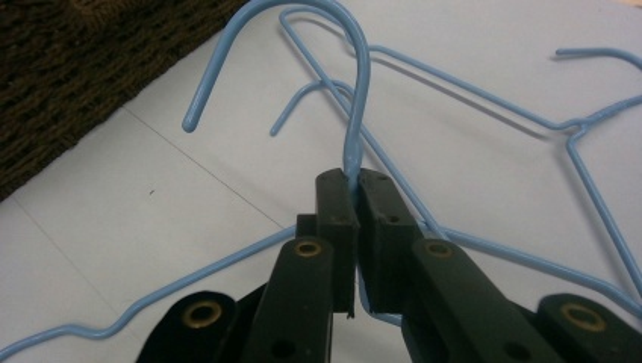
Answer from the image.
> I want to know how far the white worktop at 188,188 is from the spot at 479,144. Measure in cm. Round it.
19 centimeters
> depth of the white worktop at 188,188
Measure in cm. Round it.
21 centimeters
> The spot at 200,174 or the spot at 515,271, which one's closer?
The spot at 515,271
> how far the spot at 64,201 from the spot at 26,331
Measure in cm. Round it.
8 centimeters
